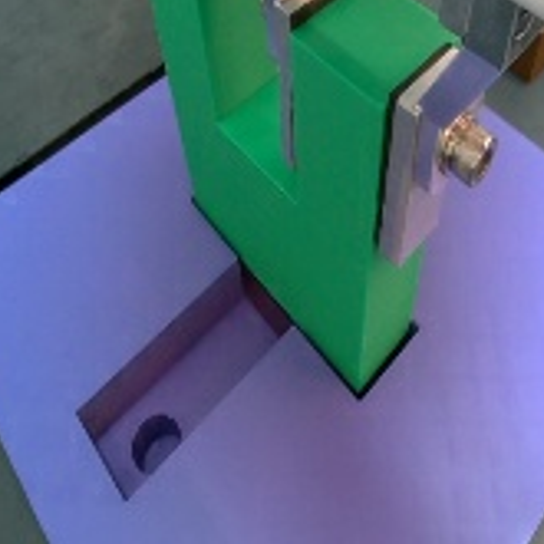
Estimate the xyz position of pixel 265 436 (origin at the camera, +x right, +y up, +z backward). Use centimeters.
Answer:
(-0.2, -4.3, -17.9)

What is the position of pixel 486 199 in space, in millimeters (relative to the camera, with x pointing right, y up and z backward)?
(94, 24, -220)

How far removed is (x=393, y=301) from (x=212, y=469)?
0.244ft

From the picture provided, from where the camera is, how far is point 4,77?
0.32 metres

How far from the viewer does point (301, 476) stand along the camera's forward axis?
0.17 metres

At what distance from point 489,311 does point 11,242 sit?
0.655 ft

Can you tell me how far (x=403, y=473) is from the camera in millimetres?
168

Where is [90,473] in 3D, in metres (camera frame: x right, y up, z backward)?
(-0.061, -0.051, -0.179)

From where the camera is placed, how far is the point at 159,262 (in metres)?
0.22

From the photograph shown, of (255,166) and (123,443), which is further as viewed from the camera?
(123,443)

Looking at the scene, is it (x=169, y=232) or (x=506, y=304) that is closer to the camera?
(x=506, y=304)

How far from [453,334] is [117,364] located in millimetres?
127

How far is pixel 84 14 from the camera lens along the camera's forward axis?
336mm

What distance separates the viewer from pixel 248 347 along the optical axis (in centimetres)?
22.2

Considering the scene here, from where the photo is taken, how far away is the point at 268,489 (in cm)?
17.1

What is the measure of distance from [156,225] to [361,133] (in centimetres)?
12.8

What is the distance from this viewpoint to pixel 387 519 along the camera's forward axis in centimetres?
16.2

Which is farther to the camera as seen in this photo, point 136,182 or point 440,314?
point 136,182

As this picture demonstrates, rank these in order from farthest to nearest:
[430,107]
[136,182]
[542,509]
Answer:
[136,182] > [542,509] > [430,107]

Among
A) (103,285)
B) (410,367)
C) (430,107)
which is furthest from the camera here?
(103,285)

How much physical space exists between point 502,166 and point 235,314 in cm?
13.1

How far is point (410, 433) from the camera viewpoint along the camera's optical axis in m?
0.17

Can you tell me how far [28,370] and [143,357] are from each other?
4.2 centimetres
